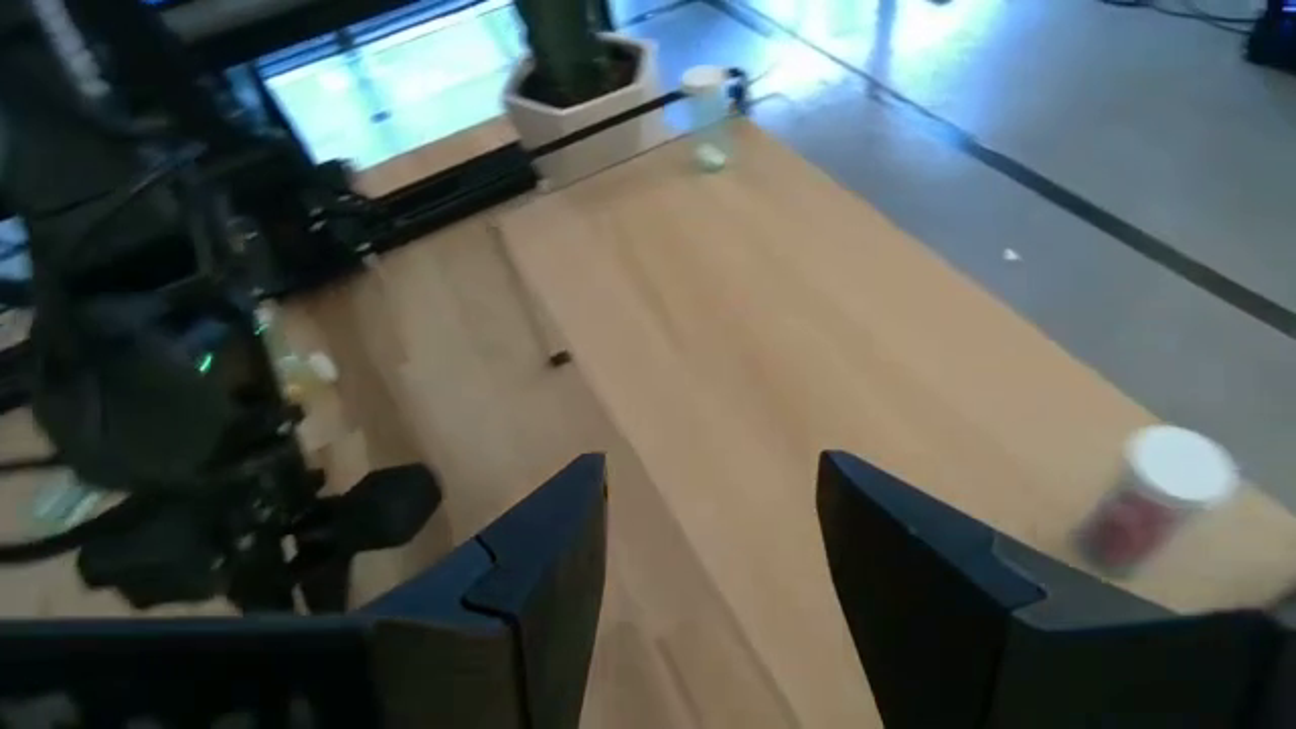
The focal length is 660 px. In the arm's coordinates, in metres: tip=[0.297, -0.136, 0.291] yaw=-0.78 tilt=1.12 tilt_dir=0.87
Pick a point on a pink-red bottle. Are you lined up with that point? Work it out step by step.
Pink-red bottle: pixel (1149, 497)
Going straight down, the gripper lands: below the image
Offset right in the image ≈ 0.124 m
Offset up in the image ≈ 0.045 m
Image right, in the arm's axes = (cos(yaw), sin(yaw)) = (cos(-0.78), sin(-0.78)) = (0.711, -0.703)
Image up, in the arm's axes = (-sin(yaw), cos(yaw)) = (0.703, 0.711)
Move = offset right × image right + offset up × image up = 0.124 × (0.711, -0.703) + 0.045 × (0.703, 0.711) = (0.120, -0.055) m
New position = tip + move = (0.297, -0.136) + (0.120, -0.055) = (0.417, -0.191) m
Distance to move = √(0.120² + (-0.055)²) = 0.132 m
Lined up (within 0.02 m)? 0.132 ≥ 0.02, so no
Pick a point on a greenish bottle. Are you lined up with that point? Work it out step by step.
Greenish bottle: pixel (707, 110)
Going straight down, the gripper lands: below the image
Offset right in the image ≈ 0.001 m
Offset up in the image ≈ 0.329 m
Image right, in the arm's axes = (cos(yaw), sin(yaw)) = (cos(-0.78), sin(-0.78)) = (0.711, -0.703)
Image up, in the arm's axes = (-sin(yaw), cos(yaw)) = (0.703, 0.711)
Move = offset right × image right + offset up × image up = 0.001 × (0.711, -0.703) + 0.329 × (0.703, 0.711) = (0.232, 0.233) m
New position = tip + move = (0.297, -0.136) + (0.232, 0.233) = (0.529, 0.097) m
Distance to move = √(0.232² + 0.233²) = 0.329 m
Lined up (within 0.02 m)? 0.329 ≥ 0.02, so no
